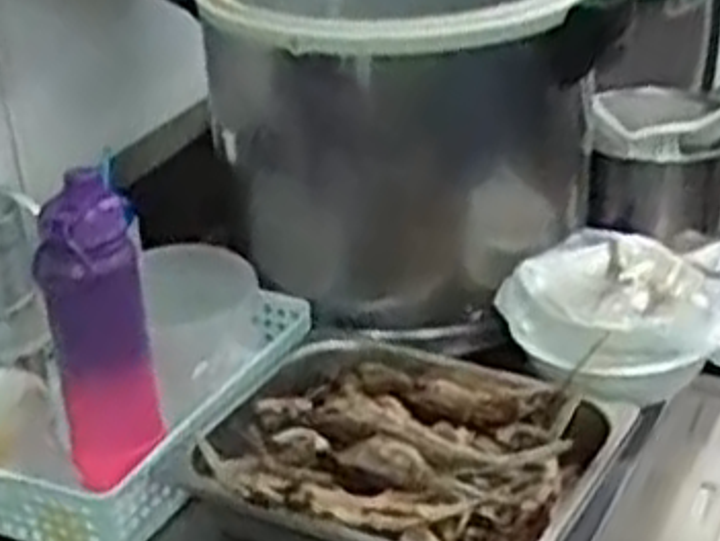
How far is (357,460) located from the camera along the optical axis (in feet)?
3.458

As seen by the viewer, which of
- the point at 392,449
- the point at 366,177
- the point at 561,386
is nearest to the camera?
the point at 392,449

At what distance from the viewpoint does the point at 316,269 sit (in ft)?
4.707

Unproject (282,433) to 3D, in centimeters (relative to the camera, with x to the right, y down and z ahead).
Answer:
(-6.1, 12.7, 105.6)

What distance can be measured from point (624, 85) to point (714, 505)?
46.9 centimetres

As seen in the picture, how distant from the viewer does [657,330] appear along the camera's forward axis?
1160 mm

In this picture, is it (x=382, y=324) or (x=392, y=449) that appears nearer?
(x=392, y=449)

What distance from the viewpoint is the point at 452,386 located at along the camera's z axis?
119.7 cm

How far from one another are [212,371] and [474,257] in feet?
0.874

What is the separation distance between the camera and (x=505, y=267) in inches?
49.88

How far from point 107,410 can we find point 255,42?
34.4cm

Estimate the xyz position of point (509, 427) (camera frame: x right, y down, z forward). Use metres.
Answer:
(0.125, 0.132, 1.133)

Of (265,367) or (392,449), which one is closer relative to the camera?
(392,449)

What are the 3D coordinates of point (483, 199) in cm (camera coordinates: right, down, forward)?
(11.9, -6.8, 131.5)

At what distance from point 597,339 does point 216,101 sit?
0.428 metres

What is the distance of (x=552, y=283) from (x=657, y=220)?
0.410 meters

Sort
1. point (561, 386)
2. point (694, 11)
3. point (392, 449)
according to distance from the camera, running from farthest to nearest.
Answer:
point (694, 11) > point (561, 386) > point (392, 449)

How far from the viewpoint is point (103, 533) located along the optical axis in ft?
3.508

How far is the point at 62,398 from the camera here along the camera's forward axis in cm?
119.2

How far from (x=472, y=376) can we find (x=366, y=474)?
19.3 centimetres

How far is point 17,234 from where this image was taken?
116.3cm

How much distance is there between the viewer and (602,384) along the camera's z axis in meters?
1.189
